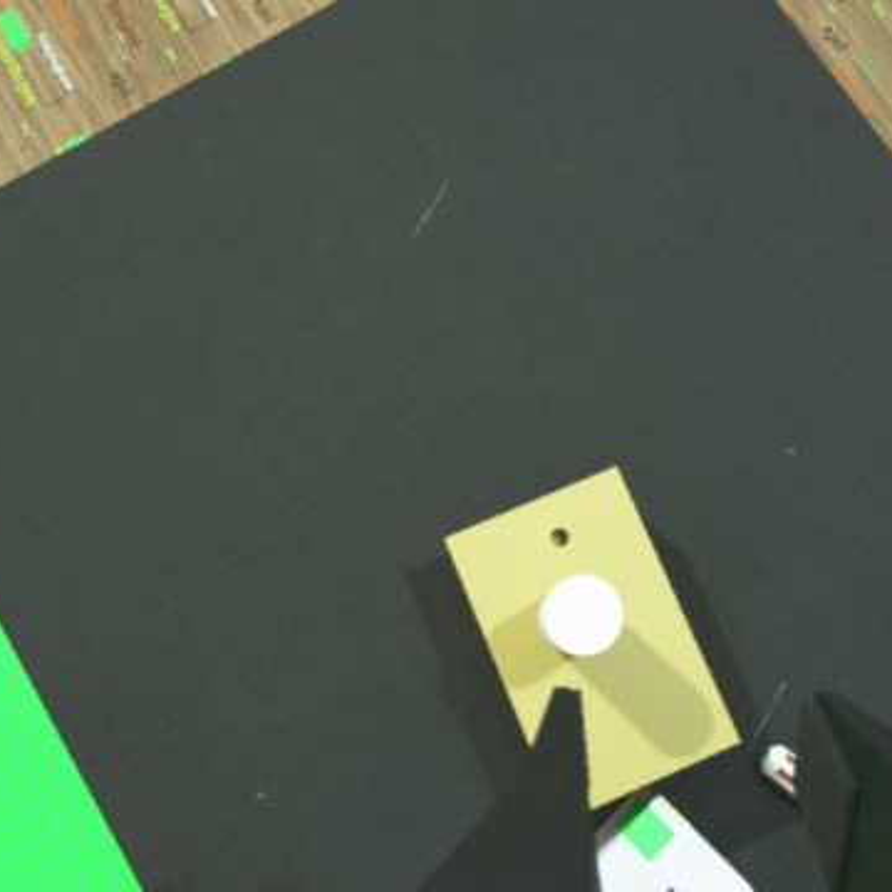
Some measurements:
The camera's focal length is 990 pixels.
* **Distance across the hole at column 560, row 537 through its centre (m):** 0.007
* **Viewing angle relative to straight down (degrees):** 12
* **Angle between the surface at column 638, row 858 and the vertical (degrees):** 90
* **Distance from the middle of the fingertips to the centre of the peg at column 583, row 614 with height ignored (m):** 0.020
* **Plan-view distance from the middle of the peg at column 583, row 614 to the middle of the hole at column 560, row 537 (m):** 0.029
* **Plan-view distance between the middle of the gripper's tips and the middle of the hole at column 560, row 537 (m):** 0.049
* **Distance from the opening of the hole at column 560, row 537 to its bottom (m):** 0.009
